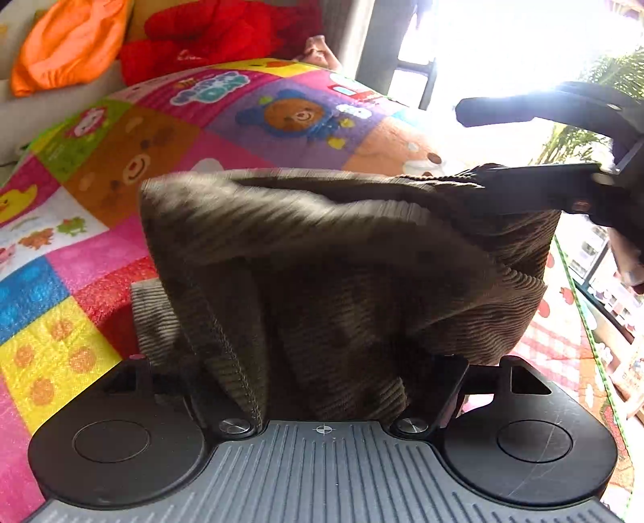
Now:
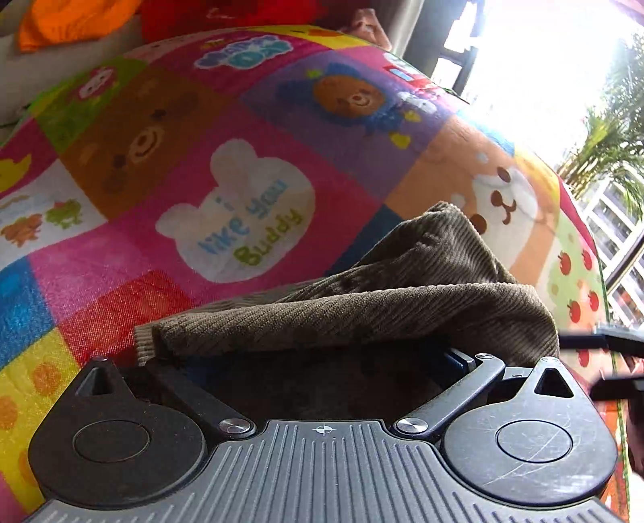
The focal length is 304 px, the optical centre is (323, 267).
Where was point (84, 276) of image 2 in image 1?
[93, 263]
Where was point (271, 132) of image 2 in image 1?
[233, 150]
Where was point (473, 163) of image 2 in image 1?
[403, 153]
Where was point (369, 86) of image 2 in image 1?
[312, 104]
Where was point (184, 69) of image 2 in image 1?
[162, 106]
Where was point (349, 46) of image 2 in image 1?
[298, 73]
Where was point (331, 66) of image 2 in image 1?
[280, 92]
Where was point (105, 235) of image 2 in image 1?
[107, 238]
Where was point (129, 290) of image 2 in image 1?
[128, 269]
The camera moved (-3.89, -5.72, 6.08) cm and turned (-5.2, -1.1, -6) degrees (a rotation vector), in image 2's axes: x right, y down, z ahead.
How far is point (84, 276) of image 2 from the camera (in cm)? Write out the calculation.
Match in image 1: (93, 263)
Lens distortion: too large to triangulate
Depth by eye ≈ 18.5 cm
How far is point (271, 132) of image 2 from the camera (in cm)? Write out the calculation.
Match in image 1: (233, 150)
Lens distortion: too large to triangulate
Depth by eye ≈ 28.9 cm
